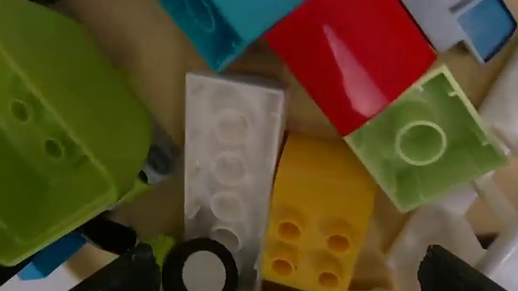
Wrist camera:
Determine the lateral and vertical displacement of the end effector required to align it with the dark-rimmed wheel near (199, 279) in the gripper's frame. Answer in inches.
To center the dark-rimmed wheel near (199, 279) on the tool axis, the gripper moves 1.2 in to the left and 1.2 in down.
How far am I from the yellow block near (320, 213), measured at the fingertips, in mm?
Around 27 mm to the yellow block near (320, 213).
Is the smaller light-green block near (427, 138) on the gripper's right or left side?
Confirmed: right.
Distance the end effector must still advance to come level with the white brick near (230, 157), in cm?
About 3.8 cm, forward only.
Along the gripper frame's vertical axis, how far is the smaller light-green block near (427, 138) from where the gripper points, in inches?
For the arm to point straight at the smaller light-green block near (427, 138), its up/down shift in gripper coordinates is 1.1 in up.
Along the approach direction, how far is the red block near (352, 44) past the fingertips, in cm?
2.0 cm more.
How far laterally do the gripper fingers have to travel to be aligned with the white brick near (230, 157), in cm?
That's 1.9 cm to the left.
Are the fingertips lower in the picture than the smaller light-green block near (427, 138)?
Yes.
